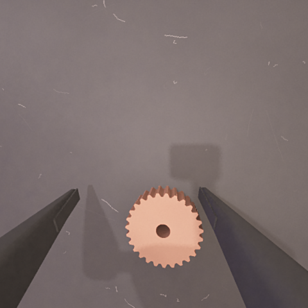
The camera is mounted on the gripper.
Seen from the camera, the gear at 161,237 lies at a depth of 0.103 m.
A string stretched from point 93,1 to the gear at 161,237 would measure 0.181 m.
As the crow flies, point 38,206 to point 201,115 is 0.161 m.
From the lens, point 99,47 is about 0.116 m away.
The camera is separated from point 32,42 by 0.123 m.
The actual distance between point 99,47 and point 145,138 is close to 0.080 m.
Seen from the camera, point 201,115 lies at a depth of 0.111 m.
